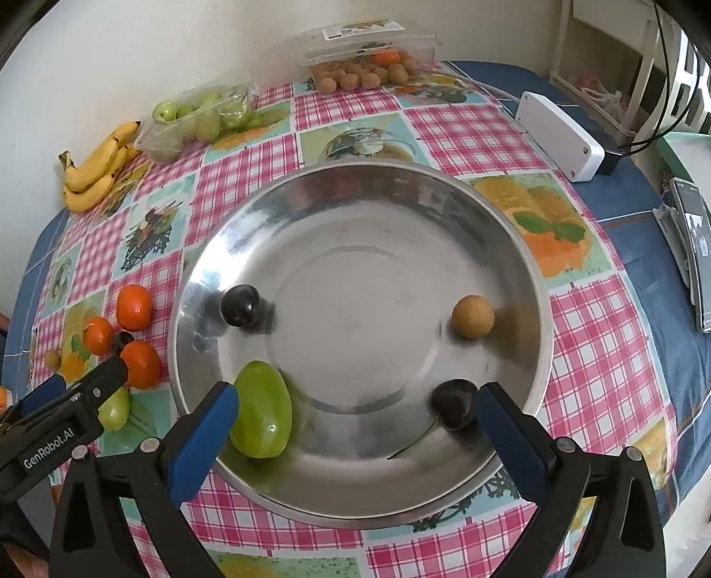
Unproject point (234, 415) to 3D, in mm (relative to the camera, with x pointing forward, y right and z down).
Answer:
(98, -48, 50)

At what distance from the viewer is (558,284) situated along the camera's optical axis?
0.168 meters

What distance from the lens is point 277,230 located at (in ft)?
0.691

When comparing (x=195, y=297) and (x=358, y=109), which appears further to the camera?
(x=358, y=109)

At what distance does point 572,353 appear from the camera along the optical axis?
0.145m

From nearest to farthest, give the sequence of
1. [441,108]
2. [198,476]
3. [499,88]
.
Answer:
[198,476] < [441,108] < [499,88]

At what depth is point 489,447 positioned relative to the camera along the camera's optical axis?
0.366ft

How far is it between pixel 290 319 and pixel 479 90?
378 mm

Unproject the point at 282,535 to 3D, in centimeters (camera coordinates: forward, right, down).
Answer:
(11.9, -4.5, 14.8)

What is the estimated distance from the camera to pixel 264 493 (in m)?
0.110

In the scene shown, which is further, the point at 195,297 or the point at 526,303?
the point at 195,297

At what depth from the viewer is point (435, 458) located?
128mm

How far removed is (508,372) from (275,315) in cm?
15.1

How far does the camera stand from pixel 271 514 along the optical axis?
0.127 metres

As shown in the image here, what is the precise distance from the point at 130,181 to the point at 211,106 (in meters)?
0.209

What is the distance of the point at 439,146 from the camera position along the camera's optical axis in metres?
0.245

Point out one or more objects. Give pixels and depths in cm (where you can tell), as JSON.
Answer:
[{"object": "steel bowl", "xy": [366, 244], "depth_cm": 20.2}, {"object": "stemmed dark plum", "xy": [455, 402], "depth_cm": 13.1}, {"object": "green fruit", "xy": [263, 409], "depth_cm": 13.0}, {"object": "phone", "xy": [696, 253]}, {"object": "brown fruit", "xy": [472, 316], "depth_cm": 14.8}, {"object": "white box", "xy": [561, 142], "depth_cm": 20.3}]

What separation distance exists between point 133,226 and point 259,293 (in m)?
0.233
